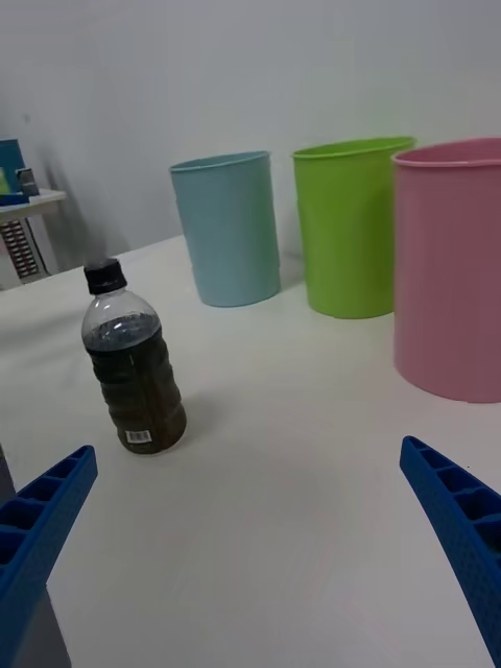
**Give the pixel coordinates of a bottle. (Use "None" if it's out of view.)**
[134, 373]

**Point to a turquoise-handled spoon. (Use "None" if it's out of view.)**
None

